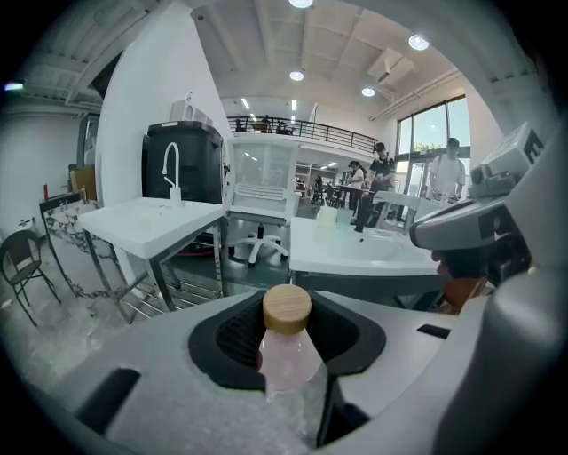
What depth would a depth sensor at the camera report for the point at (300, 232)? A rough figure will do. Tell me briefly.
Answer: The depth of the point at (300, 232) is 51 cm.
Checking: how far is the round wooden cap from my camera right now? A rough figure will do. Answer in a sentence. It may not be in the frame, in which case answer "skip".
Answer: From the viewpoint of this photo, the round wooden cap is 9 cm away.
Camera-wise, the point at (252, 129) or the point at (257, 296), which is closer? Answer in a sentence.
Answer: Measured from the camera, the closer of the point at (252, 129) and the point at (257, 296) is the point at (257, 296).
